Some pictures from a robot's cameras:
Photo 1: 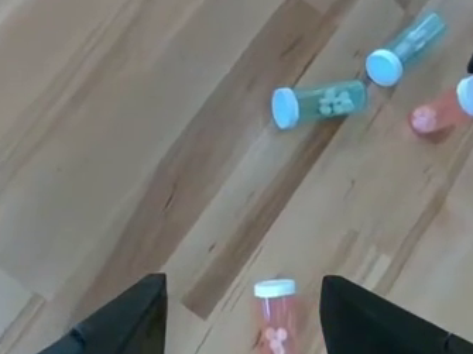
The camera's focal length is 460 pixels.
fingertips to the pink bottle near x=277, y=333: 20.8 centimetres
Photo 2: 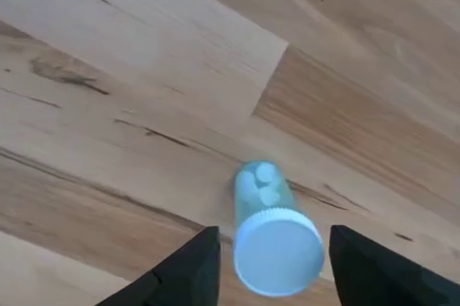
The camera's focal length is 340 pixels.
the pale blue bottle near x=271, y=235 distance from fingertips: 1.6 centimetres
